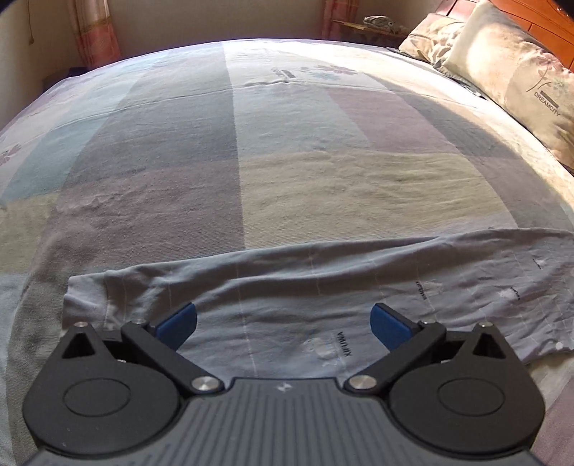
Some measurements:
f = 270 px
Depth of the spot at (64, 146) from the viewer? Approx. 0.319 metres
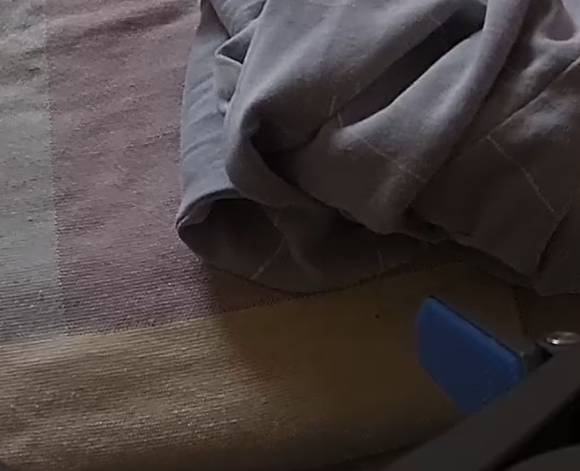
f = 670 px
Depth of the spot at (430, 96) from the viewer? Approx. 0.184 metres
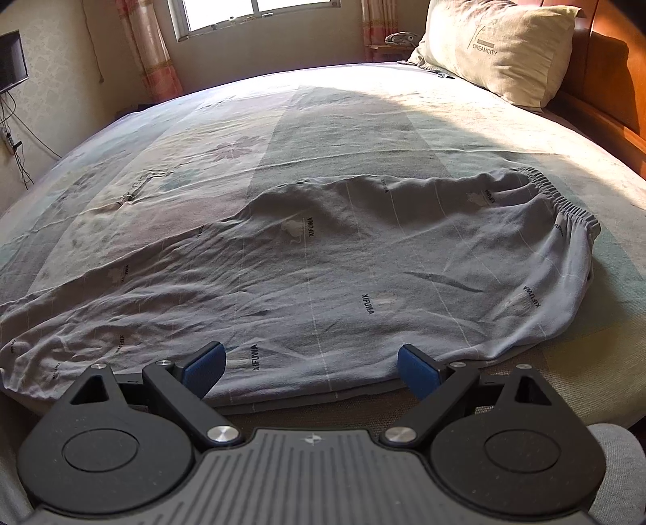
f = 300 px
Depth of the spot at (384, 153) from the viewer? Approx. 0.365 metres
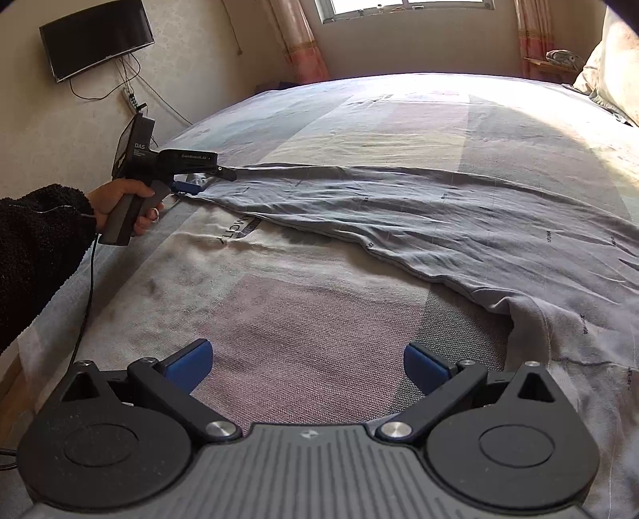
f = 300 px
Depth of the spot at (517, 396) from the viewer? Approx. 0.062 metres
